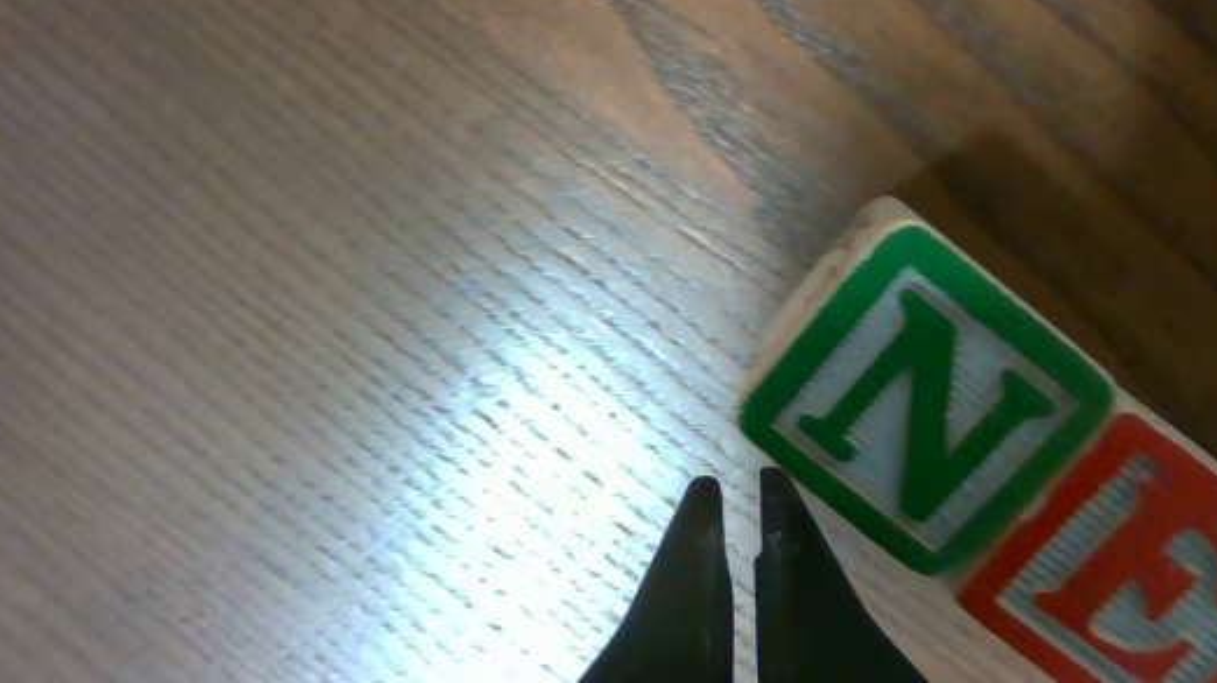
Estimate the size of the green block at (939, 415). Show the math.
Actual span ≈ 3.1 cm
Edge pixels: (810, 308), (1036, 496)
Apparent span = √((1036 - 810)² + (496 - 308)²) = 294 px
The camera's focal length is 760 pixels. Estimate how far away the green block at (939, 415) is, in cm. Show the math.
Depth = focal length × actual span / apparent span = 760 × 3.1 / 294 = 8.0 cm
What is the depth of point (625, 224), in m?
0.112
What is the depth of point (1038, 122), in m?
0.102
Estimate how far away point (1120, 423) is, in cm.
7.7
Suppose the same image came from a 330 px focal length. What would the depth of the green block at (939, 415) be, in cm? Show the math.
Depth = focal length × actual span / apparent span = 330 × 3.1 / 294 = 3.5 cm
